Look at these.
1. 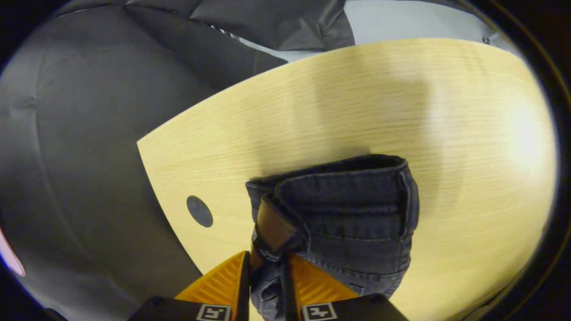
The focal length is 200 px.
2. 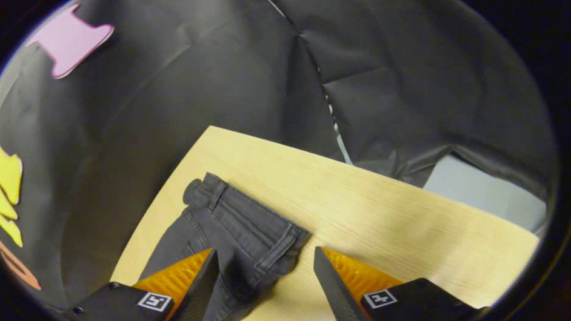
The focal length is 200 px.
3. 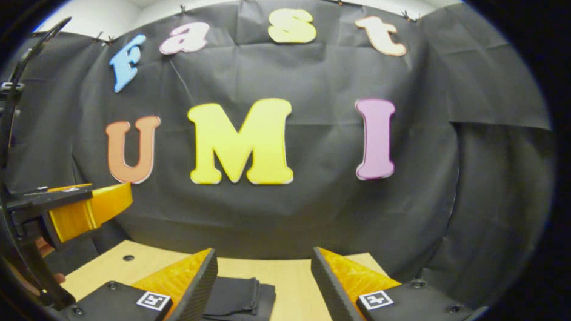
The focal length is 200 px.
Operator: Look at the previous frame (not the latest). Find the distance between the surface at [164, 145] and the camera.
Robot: 36.2cm
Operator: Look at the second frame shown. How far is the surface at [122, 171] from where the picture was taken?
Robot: 29.9cm
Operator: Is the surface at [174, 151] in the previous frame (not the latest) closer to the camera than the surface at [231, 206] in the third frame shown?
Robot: Yes
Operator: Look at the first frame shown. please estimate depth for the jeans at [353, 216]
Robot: 11.6cm
